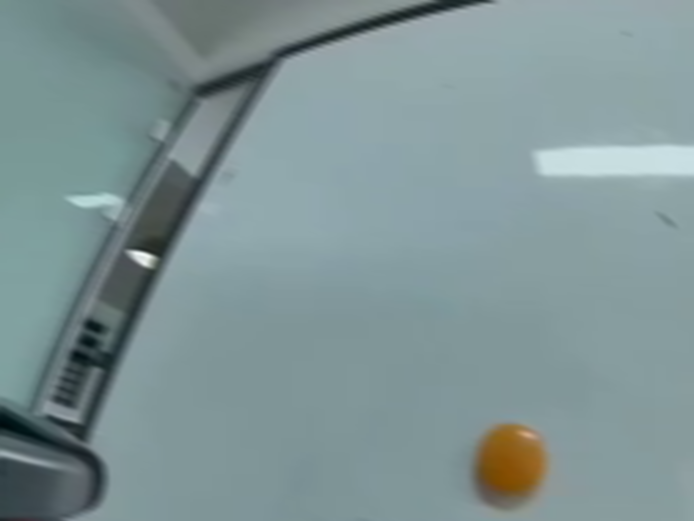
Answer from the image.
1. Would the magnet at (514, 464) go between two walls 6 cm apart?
Yes
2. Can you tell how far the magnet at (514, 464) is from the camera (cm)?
17.4
